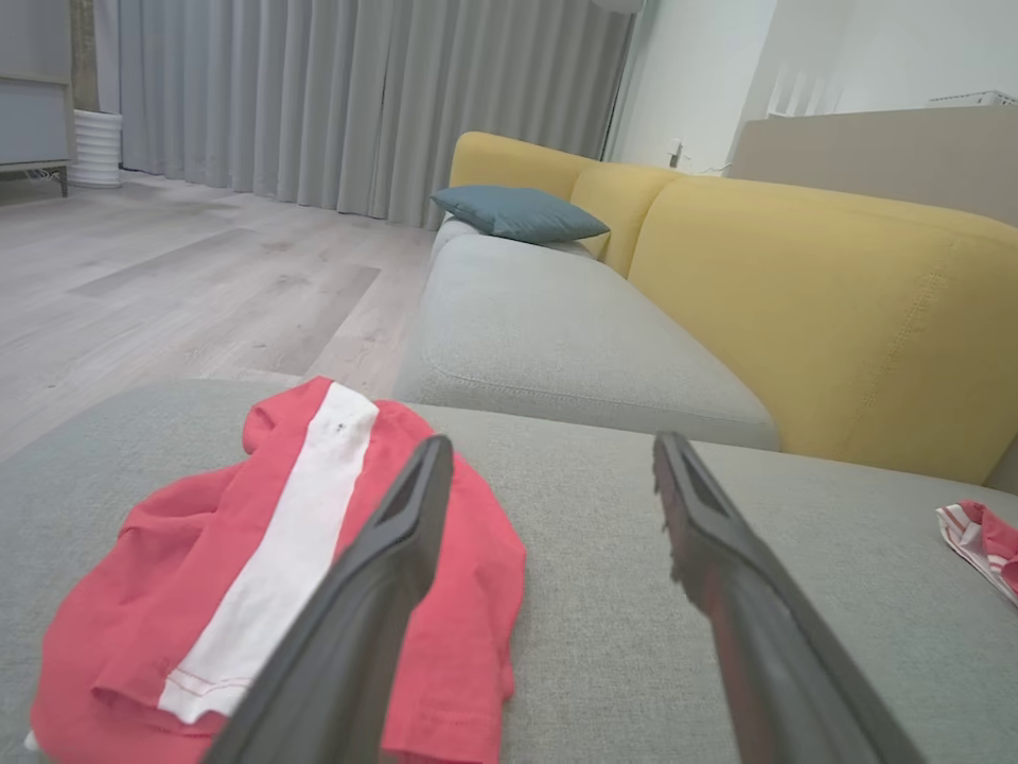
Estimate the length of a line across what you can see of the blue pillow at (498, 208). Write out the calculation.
Real size ≈ 64.3 cm
Endpoints: (432, 195), (608, 231)
Size in the image = √((608 - 432)² + (231 - 195)²) = 180 px
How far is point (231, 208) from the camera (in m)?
2.80
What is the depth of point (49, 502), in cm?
28.8
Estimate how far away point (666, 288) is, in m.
1.38
